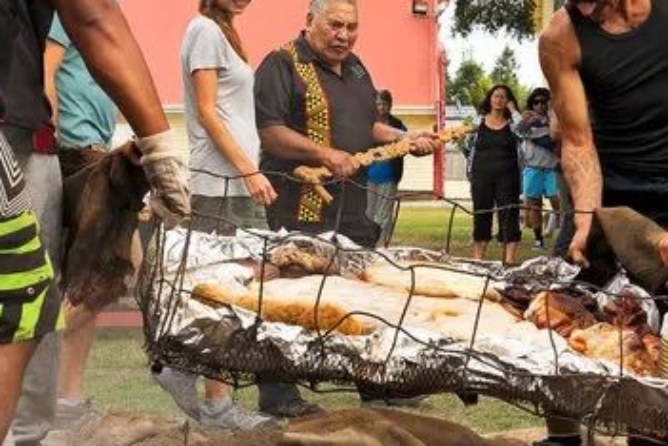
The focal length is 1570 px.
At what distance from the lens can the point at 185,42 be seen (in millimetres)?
6235

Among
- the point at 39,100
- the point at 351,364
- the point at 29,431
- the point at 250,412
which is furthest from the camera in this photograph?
the point at 250,412

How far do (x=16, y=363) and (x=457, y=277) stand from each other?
1.21m

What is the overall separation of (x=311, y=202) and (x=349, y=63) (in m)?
0.79

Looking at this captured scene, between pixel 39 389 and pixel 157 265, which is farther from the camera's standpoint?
pixel 39 389

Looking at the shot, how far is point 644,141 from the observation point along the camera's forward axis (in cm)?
499

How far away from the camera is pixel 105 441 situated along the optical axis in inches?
226

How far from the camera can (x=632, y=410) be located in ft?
10.6

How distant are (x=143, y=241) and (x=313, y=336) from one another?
907 mm

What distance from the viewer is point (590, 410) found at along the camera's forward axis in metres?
3.22

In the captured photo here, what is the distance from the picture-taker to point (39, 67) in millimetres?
4172

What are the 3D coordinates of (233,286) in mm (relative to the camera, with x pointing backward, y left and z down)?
(-3766, 242, 153)

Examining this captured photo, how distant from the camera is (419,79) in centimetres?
3607

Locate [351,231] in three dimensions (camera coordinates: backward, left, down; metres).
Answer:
(-6.84, -0.07, 0.04)

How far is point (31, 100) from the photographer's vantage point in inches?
161

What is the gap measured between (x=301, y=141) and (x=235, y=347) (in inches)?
129

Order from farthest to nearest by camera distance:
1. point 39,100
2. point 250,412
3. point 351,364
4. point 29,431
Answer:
1. point 250,412
2. point 29,431
3. point 39,100
4. point 351,364

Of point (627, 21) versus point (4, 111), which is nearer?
point (4, 111)

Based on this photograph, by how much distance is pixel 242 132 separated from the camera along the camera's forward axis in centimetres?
628

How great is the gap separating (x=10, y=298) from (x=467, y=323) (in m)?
1.06

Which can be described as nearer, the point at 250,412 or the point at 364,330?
the point at 364,330

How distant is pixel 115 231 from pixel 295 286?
2.24 feet

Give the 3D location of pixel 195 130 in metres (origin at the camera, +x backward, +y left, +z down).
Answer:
(-6.29, 0.56, -0.37)
